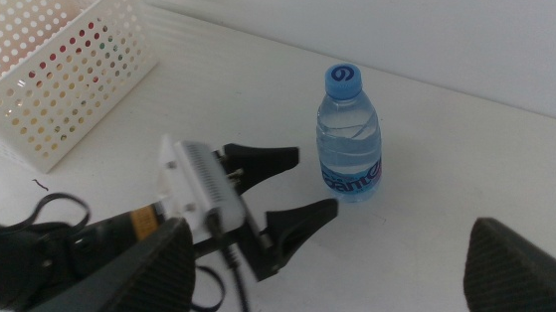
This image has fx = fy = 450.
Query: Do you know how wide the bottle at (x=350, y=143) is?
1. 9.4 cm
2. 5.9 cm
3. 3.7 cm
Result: 2
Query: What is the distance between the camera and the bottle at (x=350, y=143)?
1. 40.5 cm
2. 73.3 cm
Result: 1
